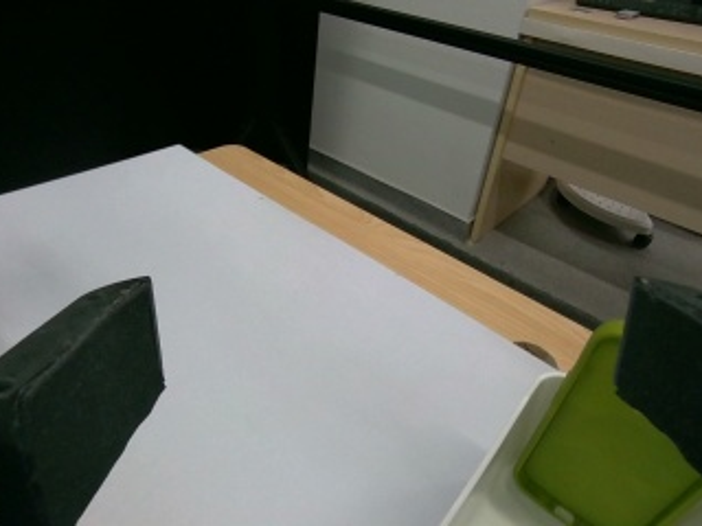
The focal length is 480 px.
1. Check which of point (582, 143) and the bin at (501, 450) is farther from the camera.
point (582, 143)
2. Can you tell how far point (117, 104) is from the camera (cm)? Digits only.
108.2
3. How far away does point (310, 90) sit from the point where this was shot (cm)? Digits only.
160.4
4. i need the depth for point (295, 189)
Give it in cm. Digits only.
64.8
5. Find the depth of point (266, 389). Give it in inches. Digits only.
14.2
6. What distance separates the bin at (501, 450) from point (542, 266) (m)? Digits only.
1.491
